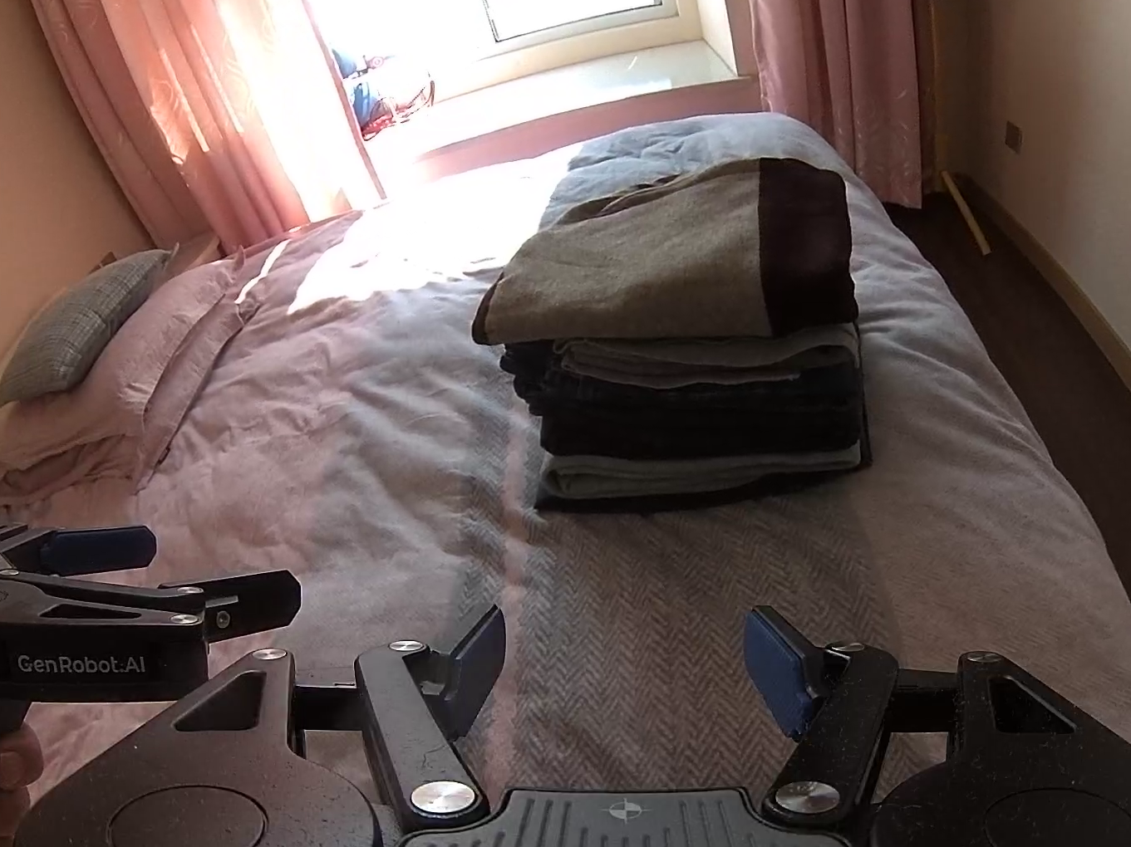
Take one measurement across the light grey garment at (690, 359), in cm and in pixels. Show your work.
Physical span ≈ 22.1 cm
Endpoints: (564, 366), (857, 350)
Span in pixels = √((857 - 564)² + (366 - 350)²) = 293 px
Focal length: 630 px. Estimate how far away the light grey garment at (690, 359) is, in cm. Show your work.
Distance = focal length × physical span / span in pixels = 630 × 22.1 / 293 = 47.5 cm
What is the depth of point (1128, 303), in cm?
109.5
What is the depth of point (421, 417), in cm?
73.2
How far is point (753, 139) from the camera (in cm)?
97.2
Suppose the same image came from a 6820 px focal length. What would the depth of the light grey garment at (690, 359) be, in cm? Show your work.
Distance = focal length × physical span / span in pixels = 6820 × 22.1 / 293 = 514.4 cm
